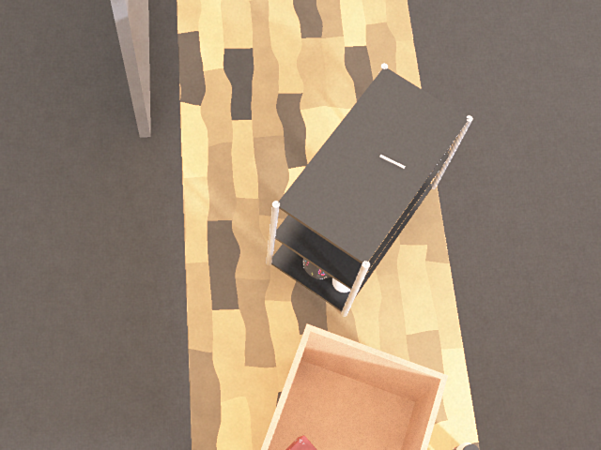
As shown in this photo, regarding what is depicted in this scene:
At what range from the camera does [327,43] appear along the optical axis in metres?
1.93

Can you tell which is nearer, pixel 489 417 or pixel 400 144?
pixel 400 144

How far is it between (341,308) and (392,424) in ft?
0.81

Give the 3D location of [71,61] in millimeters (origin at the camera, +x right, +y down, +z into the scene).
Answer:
(-740, -530, 2662)

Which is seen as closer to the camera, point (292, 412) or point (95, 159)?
point (292, 412)

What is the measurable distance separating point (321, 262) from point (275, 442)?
14.07 inches

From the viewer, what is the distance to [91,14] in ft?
8.98

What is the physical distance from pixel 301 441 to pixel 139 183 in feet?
4.24

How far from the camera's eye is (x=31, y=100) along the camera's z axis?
8.515 feet

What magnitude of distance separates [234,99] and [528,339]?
117.3cm

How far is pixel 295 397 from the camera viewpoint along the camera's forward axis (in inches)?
63.19

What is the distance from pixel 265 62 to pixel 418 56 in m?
1.01

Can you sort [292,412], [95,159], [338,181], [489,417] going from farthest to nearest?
[95,159] > [489,417] > [292,412] > [338,181]

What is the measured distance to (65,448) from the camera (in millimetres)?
2202

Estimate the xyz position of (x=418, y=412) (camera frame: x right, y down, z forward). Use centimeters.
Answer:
(22.0, 35.1, 153.3)

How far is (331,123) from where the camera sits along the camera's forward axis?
185.0cm

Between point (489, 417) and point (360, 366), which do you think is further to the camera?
point (489, 417)

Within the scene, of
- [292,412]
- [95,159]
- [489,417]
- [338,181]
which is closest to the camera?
[338,181]

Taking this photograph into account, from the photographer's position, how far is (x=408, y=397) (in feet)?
5.27

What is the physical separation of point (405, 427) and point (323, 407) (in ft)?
0.54

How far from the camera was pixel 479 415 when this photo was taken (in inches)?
91.43

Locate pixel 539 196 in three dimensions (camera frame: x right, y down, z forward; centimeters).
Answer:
(75.6, -9.1, 260.5)

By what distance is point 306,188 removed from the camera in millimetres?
1451
